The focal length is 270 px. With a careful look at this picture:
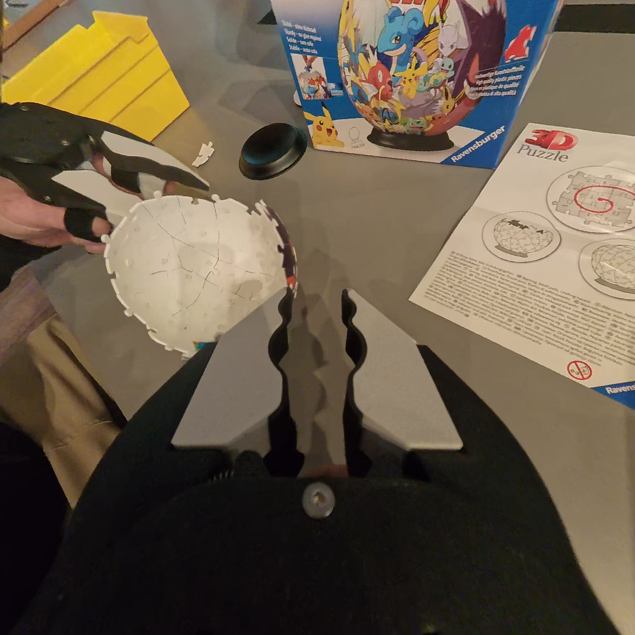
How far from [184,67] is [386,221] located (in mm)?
568

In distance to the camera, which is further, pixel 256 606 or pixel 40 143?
pixel 40 143

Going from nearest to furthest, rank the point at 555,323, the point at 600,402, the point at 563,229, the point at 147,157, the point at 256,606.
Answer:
the point at 256,606, the point at 600,402, the point at 555,323, the point at 563,229, the point at 147,157

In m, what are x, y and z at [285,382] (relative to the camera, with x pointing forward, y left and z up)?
(0.079, 0.010, -0.019)

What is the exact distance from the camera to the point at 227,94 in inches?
16.68

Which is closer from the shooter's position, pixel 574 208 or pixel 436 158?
pixel 574 208

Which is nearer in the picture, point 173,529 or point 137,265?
point 173,529

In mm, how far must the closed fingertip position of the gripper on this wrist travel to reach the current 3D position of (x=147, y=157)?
227

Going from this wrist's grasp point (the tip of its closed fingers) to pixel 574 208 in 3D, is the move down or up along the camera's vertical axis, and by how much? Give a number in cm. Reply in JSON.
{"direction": "up", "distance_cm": 6.8}

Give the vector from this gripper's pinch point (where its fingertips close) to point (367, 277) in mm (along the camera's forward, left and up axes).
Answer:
(78, -43, 20)

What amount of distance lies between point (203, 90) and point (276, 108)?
0.185 metres

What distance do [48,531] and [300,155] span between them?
425 millimetres

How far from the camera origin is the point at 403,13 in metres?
0.177

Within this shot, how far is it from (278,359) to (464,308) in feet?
0.515

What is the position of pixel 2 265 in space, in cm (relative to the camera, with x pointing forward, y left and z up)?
(26.9, 31.8, 5.3)

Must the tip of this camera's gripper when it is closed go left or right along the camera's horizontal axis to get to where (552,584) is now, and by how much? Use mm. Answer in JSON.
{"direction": "right", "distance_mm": 37}

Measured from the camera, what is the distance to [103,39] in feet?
1.509

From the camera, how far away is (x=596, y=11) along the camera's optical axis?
276 mm

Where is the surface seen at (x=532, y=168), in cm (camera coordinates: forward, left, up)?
(22.6, -18.2, 12.7)

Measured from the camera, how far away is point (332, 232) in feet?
0.853

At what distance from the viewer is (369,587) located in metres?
0.040

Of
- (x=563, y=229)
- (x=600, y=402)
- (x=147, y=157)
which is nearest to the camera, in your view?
(x=600, y=402)

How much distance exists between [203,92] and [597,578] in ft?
2.240

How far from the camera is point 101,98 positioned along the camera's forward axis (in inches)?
14.18

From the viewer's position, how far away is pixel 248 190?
0.319 metres

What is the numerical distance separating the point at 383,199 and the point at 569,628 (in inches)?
10.74

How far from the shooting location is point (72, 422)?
10.70 inches
